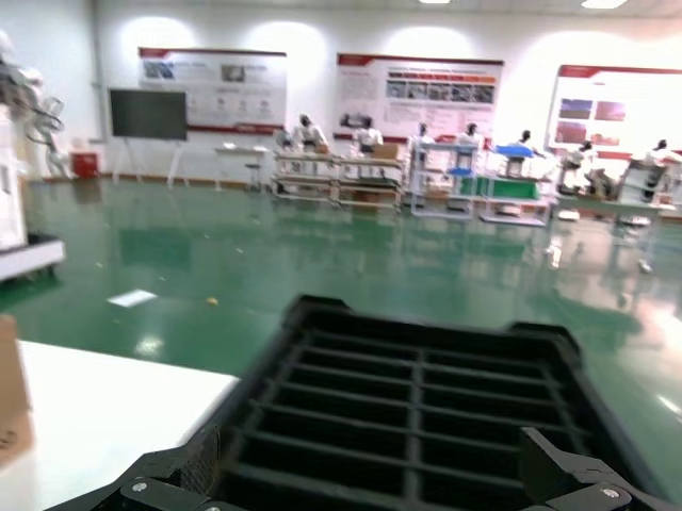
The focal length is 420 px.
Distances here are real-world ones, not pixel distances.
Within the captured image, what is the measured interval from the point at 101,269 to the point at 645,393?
3.538m

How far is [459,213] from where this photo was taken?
19.782 feet

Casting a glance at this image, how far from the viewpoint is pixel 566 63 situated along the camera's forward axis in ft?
18.668

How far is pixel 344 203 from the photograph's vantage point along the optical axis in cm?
637.5

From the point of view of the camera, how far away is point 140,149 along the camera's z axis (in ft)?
22.861

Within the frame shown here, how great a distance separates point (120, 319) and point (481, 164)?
16.731ft

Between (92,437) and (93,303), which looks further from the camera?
(93,303)

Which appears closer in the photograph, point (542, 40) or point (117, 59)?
point (542, 40)

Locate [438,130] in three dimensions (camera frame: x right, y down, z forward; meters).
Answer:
(1.421, -1.909, 6.221)

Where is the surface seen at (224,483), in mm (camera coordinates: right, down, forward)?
(-87, 165, 303)

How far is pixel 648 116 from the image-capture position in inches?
218.89

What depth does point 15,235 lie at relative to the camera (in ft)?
8.827

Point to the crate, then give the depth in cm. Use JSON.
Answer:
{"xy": [426, 394], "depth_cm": 43.1}

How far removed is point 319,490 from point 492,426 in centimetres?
17.5

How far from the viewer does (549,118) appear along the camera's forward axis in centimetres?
586.9

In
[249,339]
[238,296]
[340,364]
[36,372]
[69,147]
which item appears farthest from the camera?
[69,147]

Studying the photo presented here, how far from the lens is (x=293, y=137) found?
6335mm

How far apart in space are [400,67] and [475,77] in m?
1.103
